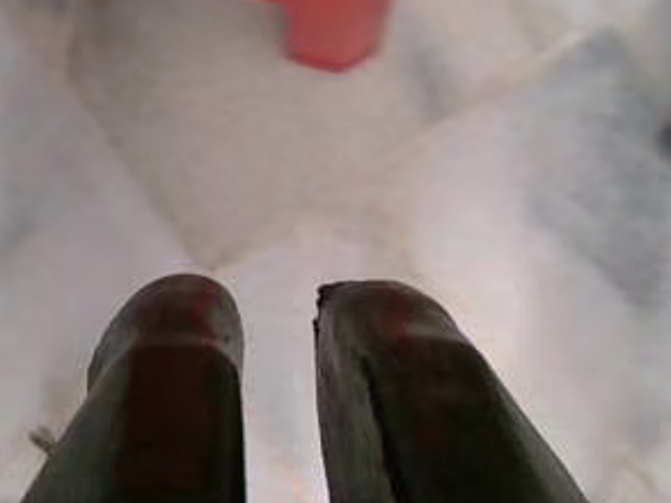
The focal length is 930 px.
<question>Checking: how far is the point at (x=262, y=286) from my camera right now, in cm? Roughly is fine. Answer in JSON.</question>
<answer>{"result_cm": 64}</answer>
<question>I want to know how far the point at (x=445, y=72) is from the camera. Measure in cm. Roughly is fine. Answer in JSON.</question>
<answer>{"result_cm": 66}</answer>
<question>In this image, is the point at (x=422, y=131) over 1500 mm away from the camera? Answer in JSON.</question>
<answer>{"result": false}</answer>
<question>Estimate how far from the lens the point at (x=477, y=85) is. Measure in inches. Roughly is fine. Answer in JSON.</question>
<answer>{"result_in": 26}</answer>
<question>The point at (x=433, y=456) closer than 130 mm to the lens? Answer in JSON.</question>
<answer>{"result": true}</answer>
